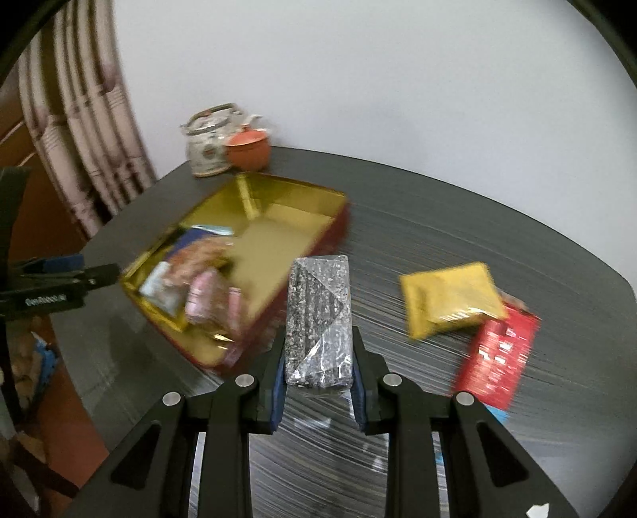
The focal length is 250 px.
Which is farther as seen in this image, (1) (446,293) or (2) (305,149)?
(2) (305,149)

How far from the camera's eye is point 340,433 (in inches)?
6.17

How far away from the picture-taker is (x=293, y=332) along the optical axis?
100mm

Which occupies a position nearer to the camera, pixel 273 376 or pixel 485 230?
pixel 273 376

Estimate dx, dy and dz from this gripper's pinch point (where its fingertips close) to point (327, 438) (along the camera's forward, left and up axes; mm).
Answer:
(26, -8, -93)

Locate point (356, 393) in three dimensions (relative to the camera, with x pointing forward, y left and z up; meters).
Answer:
(0.082, -0.015, -0.046)

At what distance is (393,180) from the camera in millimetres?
387

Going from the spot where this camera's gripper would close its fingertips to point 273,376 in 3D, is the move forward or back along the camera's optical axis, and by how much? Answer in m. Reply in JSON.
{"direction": "back", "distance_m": 0.049}

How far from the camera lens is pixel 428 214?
323 millimetres

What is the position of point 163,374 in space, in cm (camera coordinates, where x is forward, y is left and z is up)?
(19.0, 14.9, -10.4)

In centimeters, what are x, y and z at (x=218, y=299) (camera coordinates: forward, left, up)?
(19.5, 8.1, -2.6)

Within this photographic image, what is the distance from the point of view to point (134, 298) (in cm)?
20.3

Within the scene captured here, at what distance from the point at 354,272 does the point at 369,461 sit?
185 millimetres

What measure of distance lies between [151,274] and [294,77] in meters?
0.428

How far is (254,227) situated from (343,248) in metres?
0.121

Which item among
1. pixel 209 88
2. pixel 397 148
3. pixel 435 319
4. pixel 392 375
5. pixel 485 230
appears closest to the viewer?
pixel 392 375

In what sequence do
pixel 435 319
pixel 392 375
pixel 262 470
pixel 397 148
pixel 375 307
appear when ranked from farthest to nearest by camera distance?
1. pixel 397 148
2. pixel 375 307
3. pixel 435 319
4. pixel 262 470
5. pixel 392 375

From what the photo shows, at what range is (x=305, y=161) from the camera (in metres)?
0.449

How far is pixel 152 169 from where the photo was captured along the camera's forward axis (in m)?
0.844

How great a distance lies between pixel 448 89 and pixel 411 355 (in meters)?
0.386

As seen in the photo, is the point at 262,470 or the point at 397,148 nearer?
the point at 262,470

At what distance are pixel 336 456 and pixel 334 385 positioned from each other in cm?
11.2

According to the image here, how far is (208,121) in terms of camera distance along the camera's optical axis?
392 mm

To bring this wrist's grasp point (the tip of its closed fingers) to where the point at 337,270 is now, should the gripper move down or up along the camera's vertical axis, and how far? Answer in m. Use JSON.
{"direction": "up", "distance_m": 0.035}

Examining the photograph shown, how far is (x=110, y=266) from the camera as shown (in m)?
0.160

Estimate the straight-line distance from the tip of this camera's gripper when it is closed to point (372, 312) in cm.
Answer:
11.1

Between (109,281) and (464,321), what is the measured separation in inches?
12.36
